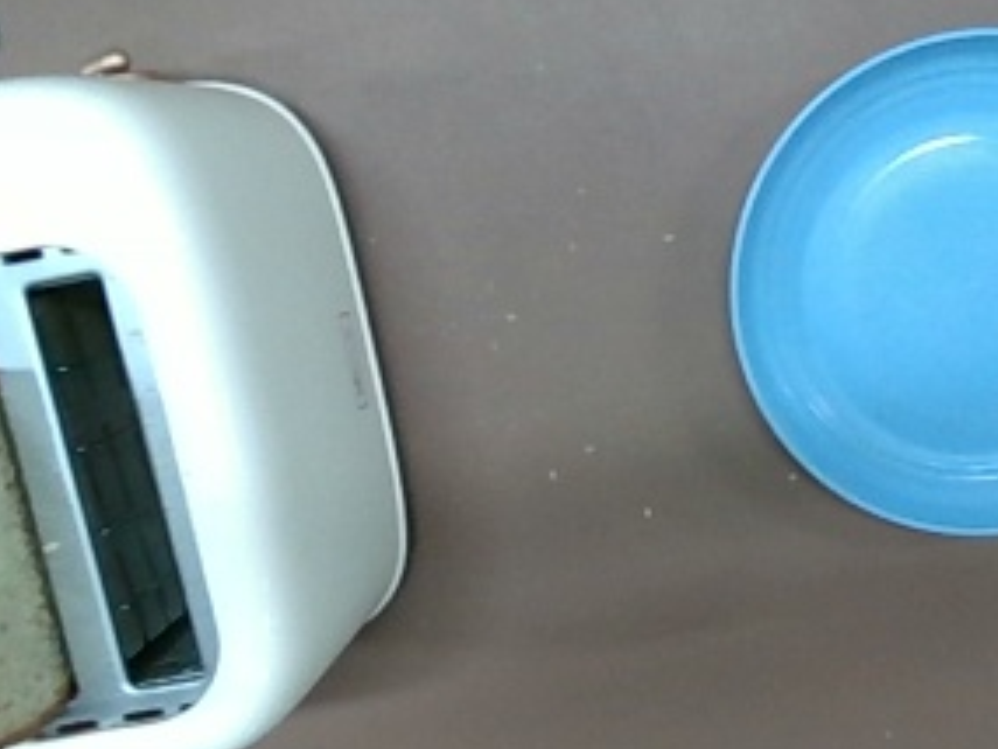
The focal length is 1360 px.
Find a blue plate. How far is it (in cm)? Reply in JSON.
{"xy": [985, 257], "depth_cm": 54.5}
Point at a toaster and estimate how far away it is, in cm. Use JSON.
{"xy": [127, 239], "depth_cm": 39.8}
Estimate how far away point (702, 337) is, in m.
0.560
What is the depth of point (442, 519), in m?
0.576
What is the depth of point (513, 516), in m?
0.575
